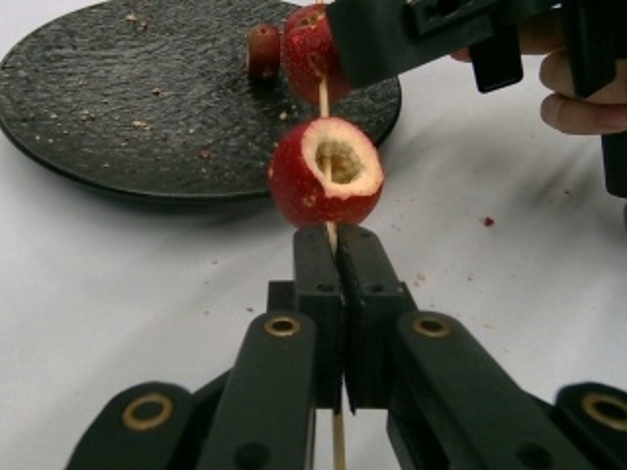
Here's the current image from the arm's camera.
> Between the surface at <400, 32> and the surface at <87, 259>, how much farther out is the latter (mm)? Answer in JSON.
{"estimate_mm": 46}
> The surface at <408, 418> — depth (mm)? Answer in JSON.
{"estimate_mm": 71}
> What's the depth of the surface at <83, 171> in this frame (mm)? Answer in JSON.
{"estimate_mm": 162}
